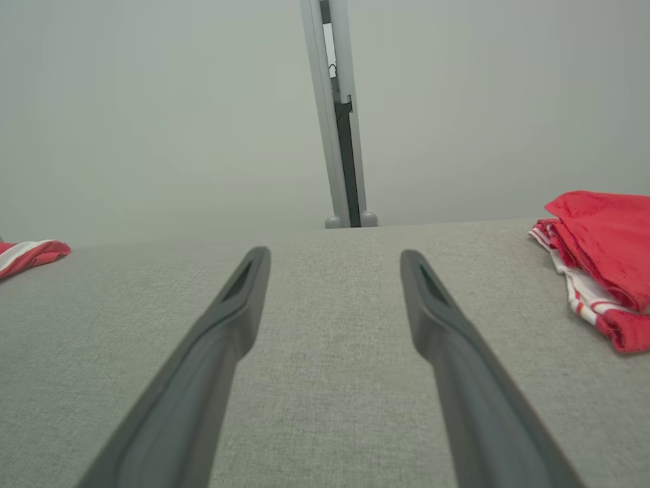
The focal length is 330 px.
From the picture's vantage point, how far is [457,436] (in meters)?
0.06

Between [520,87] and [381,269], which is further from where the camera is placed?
[520,87]

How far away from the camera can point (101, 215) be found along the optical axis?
868mm

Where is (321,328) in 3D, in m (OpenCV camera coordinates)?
(-0.003, 0.067, 0.258)

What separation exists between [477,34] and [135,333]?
0.69 meters

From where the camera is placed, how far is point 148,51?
68.1 centimetres

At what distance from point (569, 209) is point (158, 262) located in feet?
1.54

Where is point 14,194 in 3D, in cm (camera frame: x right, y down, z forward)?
(-82.6, -13.2, 87.7)

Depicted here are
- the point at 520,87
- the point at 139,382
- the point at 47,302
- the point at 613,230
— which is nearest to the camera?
the point at 139,382

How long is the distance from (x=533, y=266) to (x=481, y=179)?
1.473ft

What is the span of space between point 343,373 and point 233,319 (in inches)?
6.35

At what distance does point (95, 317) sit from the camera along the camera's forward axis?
12.94 inches

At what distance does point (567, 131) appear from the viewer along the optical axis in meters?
0.62

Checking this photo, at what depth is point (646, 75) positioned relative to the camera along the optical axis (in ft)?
1.80

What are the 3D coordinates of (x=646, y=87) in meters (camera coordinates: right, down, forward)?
(0.584, -0.287, 0.558)

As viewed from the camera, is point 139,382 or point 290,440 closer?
point 290,440

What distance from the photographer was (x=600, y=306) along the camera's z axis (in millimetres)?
213

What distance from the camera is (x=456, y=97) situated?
0.63 m

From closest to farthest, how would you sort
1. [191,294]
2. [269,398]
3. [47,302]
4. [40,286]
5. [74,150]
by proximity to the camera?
[269,398] < [191,294] < [47,302] < [40,286] < [74,150]

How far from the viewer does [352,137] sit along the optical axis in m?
0.71

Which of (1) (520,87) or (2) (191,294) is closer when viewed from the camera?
(2) (191,294)

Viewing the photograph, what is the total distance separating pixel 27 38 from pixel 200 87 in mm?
385

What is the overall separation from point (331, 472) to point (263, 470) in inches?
1.51
